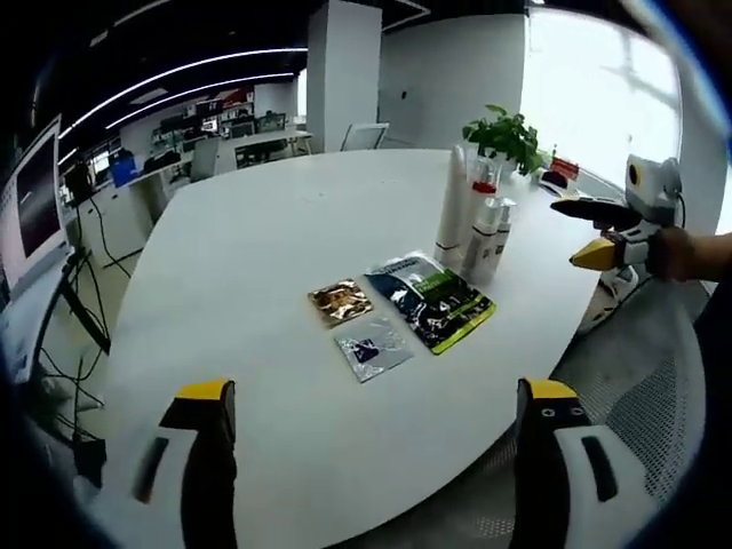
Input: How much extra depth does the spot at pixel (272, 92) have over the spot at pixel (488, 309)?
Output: 393.6 cm
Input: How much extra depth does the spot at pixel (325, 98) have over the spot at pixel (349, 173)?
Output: 145.4 cm
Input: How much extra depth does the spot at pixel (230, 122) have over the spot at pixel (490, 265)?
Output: 286.3 cm
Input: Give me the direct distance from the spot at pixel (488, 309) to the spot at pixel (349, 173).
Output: 64.6 cm
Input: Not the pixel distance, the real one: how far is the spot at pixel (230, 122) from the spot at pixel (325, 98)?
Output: 236.1 cm
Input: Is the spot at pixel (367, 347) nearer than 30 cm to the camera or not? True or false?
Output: True
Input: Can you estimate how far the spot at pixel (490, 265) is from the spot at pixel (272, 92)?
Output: 637.1 cm
